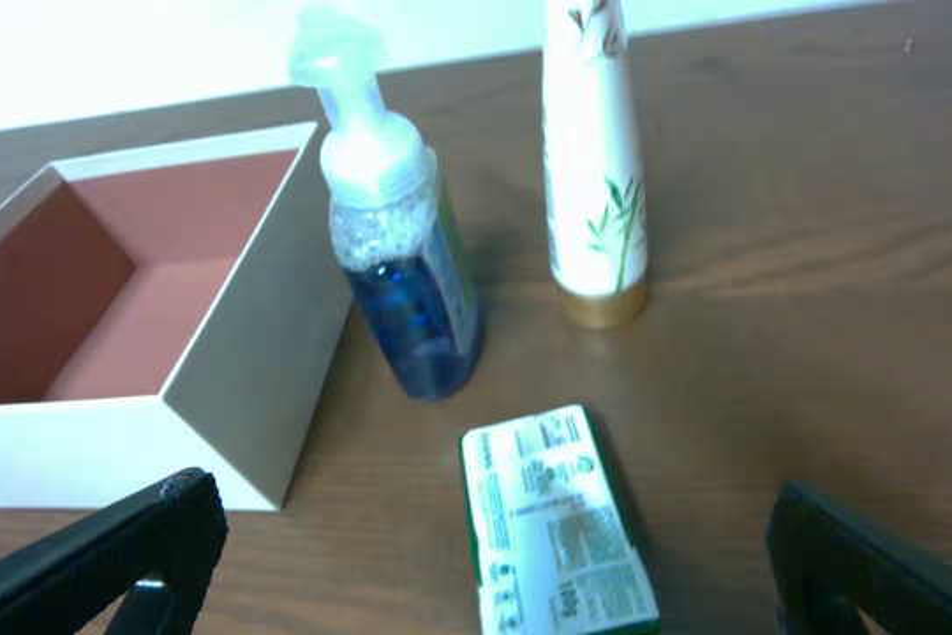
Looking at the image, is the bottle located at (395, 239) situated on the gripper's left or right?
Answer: left
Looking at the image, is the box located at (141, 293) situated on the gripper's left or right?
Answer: left
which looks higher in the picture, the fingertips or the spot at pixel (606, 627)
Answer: the fingertips
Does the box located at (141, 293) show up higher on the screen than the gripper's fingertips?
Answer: yes
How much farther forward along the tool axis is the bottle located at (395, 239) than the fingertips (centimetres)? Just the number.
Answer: 14.5
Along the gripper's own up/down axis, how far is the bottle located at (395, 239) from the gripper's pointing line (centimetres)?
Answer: up by 0.5
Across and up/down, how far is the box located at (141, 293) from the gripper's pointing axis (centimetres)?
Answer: left by 24.5 / down by 8.1
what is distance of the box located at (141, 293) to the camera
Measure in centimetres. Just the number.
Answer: 40.0
